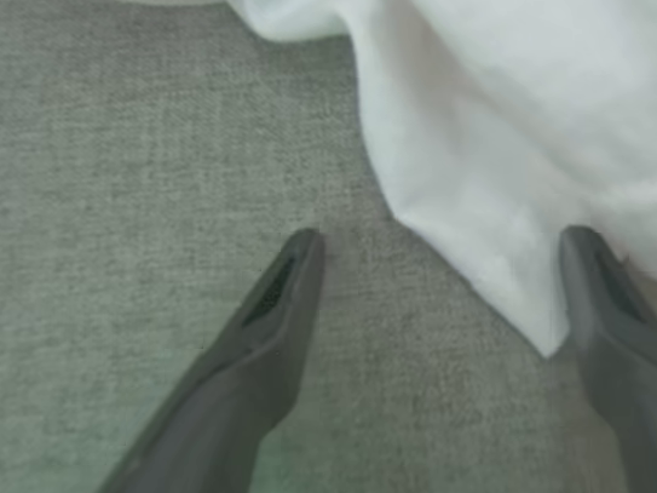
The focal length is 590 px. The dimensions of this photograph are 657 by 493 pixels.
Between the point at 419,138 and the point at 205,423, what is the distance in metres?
0.056

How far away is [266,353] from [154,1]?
75 millimetres

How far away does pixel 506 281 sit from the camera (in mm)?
100

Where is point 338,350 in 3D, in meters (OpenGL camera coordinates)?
(0.002, -0.018, -0.105)

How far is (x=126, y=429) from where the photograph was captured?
0.347 feet

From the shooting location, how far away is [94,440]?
106 millimetres

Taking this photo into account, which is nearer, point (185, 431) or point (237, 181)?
point (185, 431)

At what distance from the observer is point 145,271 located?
4.48 inches

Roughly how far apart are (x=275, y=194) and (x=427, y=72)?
37mm

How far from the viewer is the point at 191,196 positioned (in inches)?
4.61

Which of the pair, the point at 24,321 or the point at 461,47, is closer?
the point at 461,47

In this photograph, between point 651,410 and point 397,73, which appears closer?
point 651,410

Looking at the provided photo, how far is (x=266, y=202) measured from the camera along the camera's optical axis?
11.5cm

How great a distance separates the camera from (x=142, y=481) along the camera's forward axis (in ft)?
0.227

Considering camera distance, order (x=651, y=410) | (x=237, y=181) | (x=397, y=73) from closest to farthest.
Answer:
(x=651, y=410) → (x=397, y=73) → (x=237, y=181)

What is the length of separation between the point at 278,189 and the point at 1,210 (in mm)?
52

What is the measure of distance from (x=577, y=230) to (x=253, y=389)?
0.057 m

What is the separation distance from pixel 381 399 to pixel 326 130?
0.053 meters

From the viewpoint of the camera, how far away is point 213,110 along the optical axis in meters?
0.123

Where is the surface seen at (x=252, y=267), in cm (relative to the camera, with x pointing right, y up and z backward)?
(-1.3, -0.4, -11.1)

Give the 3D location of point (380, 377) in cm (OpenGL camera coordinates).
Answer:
(0.9, -2.3, -10.2)

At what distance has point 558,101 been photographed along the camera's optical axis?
77 millimetres

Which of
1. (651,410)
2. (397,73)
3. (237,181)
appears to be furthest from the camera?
(237,181)
